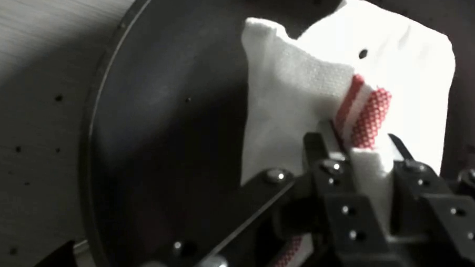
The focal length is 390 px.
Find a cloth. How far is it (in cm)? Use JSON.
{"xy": [357, 78], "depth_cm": 15.4}
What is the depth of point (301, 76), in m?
0.167
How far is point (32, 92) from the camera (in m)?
0.247
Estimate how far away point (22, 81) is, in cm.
24.6
